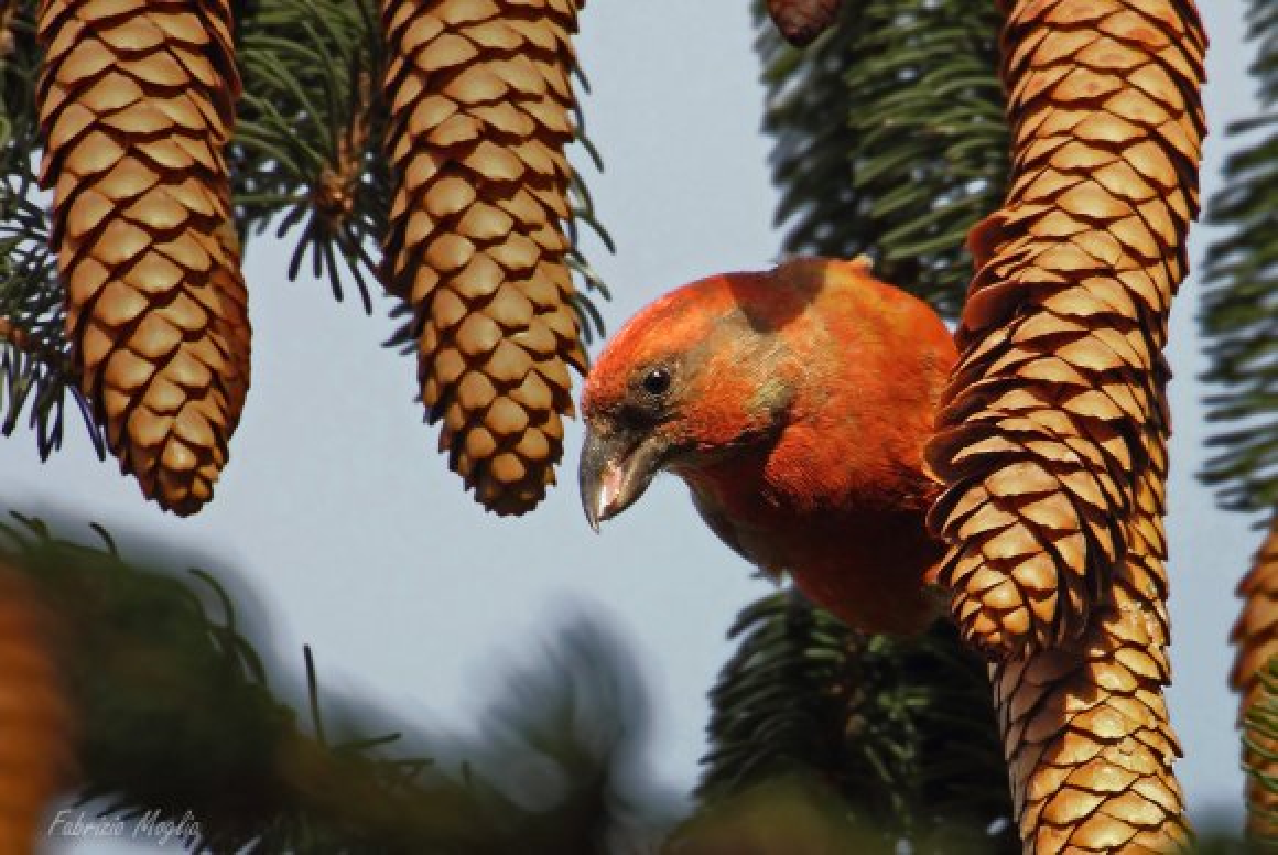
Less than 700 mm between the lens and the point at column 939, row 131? Yes.
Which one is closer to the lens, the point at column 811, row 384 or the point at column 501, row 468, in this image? Depth-wise, of the point at column 811, row 384 and the point at column 501, row 468, the nearer is the point at column 501, row 468.
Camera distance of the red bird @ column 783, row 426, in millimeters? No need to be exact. The distance between the lens and the red bird @ column 783, row 426 is 551 mm.
